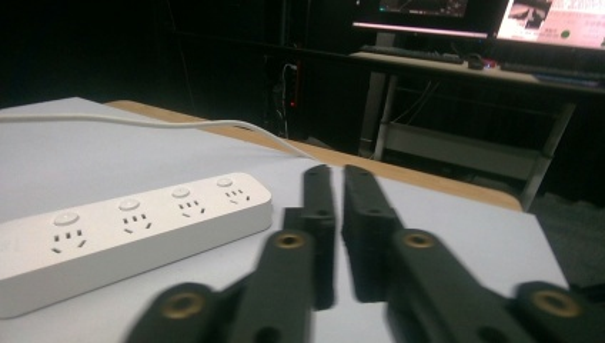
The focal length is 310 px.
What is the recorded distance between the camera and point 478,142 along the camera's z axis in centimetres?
167.6

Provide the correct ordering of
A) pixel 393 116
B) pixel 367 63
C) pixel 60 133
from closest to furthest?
pixel 60 133 → pixel 367 63 → pixel 393 116

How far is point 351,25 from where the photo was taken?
180.7cm

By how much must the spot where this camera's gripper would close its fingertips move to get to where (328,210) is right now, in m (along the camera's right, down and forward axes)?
(-0.002, 0.003, -0.035)

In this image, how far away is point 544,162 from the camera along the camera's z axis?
1.47 m

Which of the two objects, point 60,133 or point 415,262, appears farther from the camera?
point 60,133

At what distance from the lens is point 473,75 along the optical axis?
1.03 m

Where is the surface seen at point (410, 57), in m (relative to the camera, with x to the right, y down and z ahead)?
(0.471, -0.493, 1.345)

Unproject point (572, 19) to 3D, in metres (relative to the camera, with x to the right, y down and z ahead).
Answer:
(1.089, -0.610, 1.242)

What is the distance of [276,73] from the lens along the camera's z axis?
6.637ft

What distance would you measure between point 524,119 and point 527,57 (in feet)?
1.48

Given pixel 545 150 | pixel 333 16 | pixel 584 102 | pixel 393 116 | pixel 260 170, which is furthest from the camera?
pixel 393 116

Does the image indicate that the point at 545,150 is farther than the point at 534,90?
Yes

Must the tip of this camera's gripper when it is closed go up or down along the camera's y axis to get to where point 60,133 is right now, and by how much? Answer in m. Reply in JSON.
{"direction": "up", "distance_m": 0.062}

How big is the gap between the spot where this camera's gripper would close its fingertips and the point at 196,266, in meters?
0.18

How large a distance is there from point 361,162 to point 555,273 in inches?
11.51

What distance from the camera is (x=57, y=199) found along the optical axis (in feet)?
1.01

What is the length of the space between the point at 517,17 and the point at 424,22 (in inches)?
14.97

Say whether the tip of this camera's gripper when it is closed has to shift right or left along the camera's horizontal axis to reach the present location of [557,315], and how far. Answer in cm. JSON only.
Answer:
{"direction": "right", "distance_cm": 3.4}

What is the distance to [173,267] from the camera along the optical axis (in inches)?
9.49

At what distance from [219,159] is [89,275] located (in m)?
0.24

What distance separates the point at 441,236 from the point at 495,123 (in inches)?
70.88

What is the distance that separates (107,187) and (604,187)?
93.76 inches

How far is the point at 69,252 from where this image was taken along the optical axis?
0.669 feet

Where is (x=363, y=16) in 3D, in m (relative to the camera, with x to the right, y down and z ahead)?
(0.329, -0.832, 1.662)

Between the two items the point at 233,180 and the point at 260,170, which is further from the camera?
the point at 260,170

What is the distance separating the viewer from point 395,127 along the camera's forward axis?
1.82m
